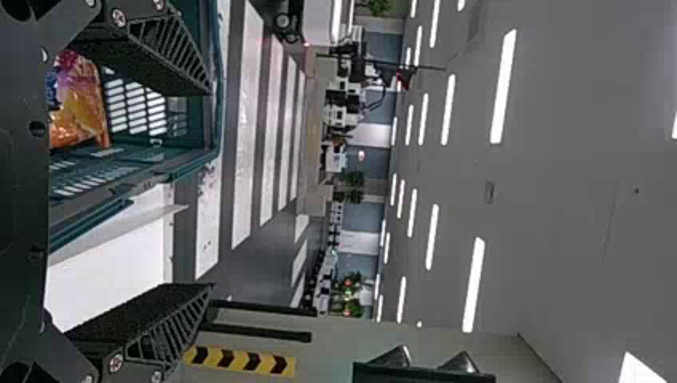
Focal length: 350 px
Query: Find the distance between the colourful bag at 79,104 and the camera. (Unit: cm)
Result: The colourful bag at 79,104 sits about 35 centimetres away.
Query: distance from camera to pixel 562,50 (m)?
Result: Somewhere near 2.87 metres.
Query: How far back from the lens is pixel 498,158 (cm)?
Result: Its depth is about 391 centimetres.
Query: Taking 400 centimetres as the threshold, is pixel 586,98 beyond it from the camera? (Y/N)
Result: N
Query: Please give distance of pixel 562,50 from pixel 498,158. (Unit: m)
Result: Around 1.32 metres.
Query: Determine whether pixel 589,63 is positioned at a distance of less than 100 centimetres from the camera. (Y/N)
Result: N
